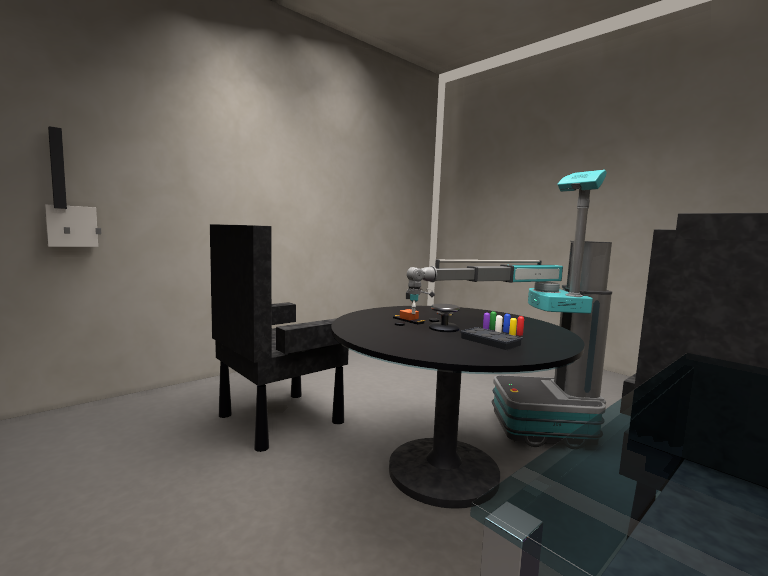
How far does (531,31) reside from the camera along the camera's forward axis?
11.790 ft

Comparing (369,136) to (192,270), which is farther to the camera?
(369,136)

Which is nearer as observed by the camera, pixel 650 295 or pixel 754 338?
pixel 754 338

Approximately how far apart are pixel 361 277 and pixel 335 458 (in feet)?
7.502

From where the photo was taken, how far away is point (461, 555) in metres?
1.562

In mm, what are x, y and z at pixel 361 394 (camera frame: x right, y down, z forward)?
(-169, 798, 3071)

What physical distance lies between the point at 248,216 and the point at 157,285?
0.868 meters

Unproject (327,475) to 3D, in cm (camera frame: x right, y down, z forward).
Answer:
(-28.1, 93.3, 204.0)

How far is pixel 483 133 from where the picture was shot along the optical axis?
4.664 m

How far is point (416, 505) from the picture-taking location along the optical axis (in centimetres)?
183.9

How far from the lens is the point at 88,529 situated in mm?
1624

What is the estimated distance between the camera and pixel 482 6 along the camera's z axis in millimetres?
3230

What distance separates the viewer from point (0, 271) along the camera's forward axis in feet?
7.853

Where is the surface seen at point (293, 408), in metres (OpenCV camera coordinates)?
(-0.616, 0.820, 2.789)

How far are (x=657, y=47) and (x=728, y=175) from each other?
1223 mm

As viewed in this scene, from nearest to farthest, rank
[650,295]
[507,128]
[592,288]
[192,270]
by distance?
[650,295], [592,288], [192,270], [507,128]

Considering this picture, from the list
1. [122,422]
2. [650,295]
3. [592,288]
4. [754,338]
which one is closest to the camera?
[754,338]

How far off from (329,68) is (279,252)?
1.721m

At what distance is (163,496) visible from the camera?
1838mm

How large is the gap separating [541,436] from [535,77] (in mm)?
3560

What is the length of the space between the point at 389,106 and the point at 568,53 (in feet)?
5.819

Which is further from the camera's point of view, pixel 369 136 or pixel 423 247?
pixel 423 247

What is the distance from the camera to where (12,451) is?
2150 mm
